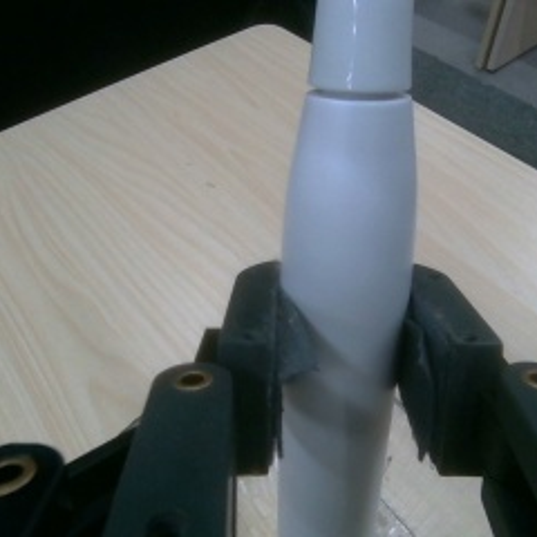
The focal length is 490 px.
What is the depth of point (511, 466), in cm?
6.8
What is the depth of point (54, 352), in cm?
29.7
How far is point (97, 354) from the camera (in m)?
0.296
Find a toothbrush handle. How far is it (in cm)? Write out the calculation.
Location: (350, 294)
Edge pixels: (280, 264), (412, 272)
Apparent size = sqrt((412 - 280)^2 + (272 - 264)^2) = 132 px
Real size ≈ 2.4 cm
Depth = focal length * real size / apparent size = 490 * 2.4 / 132 = 8.9 cm
